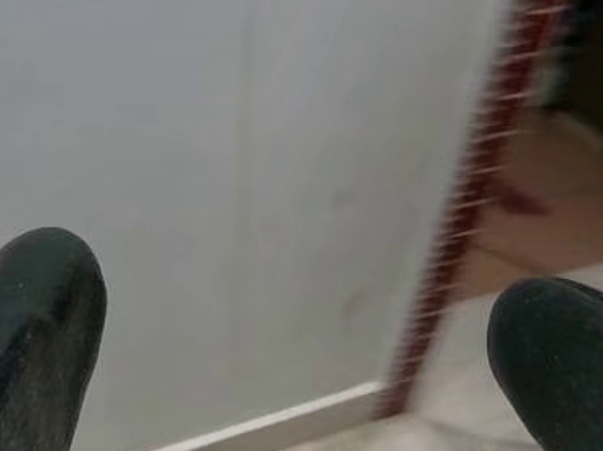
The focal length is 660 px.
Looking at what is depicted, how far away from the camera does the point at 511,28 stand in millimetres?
768

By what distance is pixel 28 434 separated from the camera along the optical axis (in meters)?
0.068

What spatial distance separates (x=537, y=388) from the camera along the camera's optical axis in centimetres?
9.4

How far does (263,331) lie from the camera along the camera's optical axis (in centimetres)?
83.5

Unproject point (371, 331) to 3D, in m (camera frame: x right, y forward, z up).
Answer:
(0.099, 0.944, -0.151)

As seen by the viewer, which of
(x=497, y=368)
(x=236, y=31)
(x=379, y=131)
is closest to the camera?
(x=497, y=368)

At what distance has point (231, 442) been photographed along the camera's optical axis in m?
0.898

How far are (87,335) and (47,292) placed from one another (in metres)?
0.015

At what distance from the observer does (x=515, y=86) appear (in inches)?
31.58

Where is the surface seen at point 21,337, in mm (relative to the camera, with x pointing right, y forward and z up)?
(-30, 68, -12)

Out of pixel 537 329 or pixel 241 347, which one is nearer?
pixel 537 329

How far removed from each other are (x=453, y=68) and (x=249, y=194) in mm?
289

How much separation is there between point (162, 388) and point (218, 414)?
0.359ft

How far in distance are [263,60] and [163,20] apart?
0.355 feet

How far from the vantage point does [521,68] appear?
79.3cm

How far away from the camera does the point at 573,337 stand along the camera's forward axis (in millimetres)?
86

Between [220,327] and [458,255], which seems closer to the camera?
[220,327]

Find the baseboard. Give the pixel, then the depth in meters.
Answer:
(212, 448), 0.885 meters
